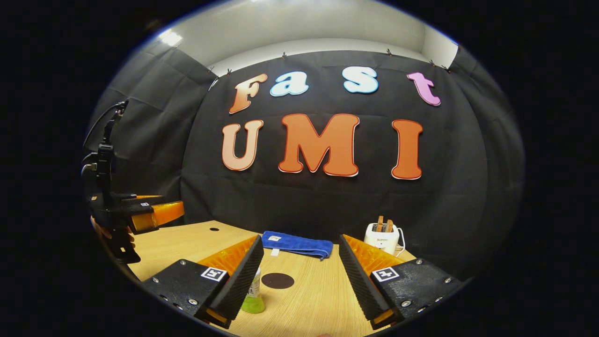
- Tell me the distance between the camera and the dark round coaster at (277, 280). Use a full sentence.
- The camera is 318 mm from the dark round coaster at (277, 280).
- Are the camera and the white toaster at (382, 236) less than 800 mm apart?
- Yep
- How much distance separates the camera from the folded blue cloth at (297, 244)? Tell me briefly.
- 537 mm, roughly.
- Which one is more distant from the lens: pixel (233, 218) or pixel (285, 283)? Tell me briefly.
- Looks like pixel (233, 218).
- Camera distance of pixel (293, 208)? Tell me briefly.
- That's 620 mm.
